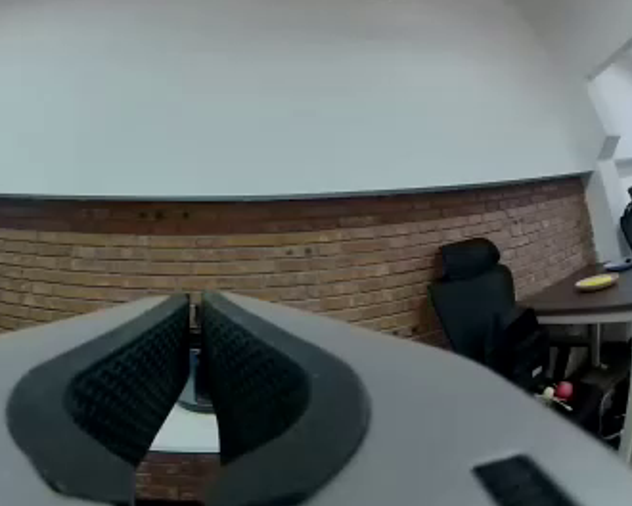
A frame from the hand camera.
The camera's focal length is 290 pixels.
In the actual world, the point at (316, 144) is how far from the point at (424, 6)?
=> 150 cm
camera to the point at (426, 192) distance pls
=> 157 cm
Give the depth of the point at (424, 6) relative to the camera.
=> 166 cm
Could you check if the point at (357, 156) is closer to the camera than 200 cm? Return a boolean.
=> true
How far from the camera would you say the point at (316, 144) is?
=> 124 cm
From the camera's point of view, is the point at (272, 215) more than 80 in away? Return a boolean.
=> false
